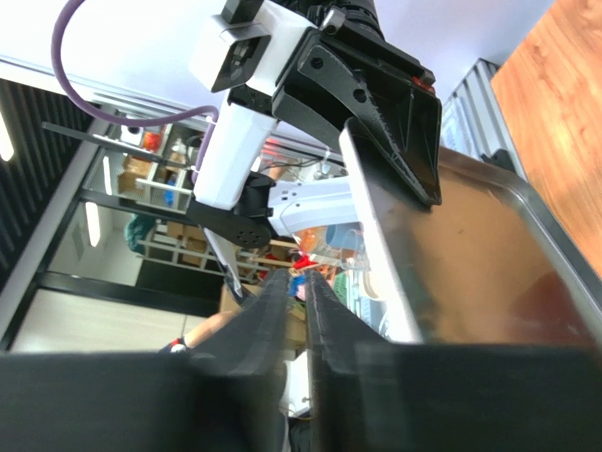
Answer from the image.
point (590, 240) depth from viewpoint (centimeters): 43
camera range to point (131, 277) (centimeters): 401
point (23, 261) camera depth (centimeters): 371
